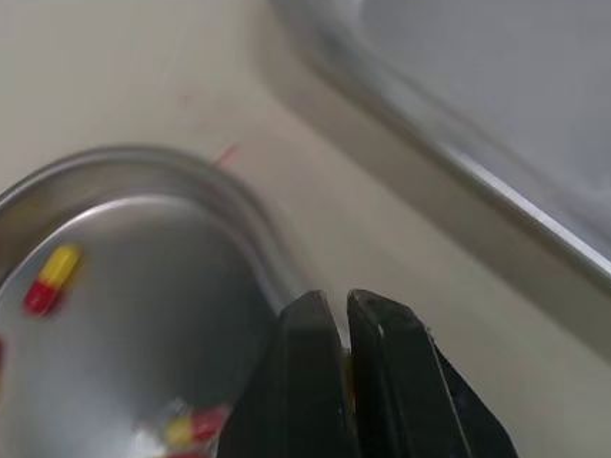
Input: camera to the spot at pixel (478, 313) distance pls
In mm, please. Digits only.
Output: 157
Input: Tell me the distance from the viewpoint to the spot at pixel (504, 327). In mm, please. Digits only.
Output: 155
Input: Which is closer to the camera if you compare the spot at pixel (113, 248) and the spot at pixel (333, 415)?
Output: spot at pixel (333, 415)
